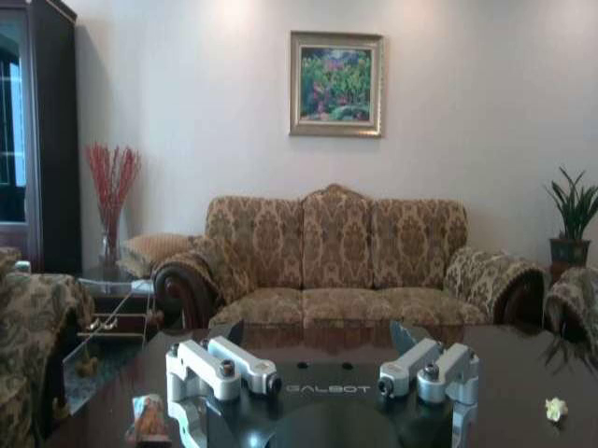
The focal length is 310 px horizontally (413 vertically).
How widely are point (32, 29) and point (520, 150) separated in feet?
13.133

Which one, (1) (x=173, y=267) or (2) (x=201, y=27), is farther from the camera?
(2) (x=201, y=27)

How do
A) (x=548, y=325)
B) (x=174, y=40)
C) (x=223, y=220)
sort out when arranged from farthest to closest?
(x=174, y=40) → (x=223, y=220) → (x=548, y=325)

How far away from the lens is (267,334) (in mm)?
1301

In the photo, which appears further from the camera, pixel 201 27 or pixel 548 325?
pixel 201 27

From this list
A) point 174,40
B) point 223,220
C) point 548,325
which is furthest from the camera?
point 174,40

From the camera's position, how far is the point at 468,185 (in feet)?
8.909

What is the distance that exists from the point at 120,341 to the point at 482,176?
3020 mm

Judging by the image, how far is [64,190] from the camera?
2.460m

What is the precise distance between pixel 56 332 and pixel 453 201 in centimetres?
257.5

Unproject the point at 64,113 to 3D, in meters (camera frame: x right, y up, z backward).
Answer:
(-1.934, 0.684, -2.457)

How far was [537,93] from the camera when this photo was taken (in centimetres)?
271.3

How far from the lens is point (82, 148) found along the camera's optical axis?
263.5 cm

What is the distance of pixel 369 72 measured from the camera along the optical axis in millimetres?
2646

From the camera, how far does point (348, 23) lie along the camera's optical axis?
264.2 centimetres

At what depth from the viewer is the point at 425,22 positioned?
2.663 meters

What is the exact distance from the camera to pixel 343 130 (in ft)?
8.789

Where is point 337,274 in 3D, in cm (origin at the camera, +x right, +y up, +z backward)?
(27.8, -28.5, -234.0)

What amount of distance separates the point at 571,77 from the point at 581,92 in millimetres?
140

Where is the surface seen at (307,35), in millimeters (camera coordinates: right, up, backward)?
(54, 1238, -2617)

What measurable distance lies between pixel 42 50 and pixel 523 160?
401.2 centimetres

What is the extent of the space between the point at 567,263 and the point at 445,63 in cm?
161.3
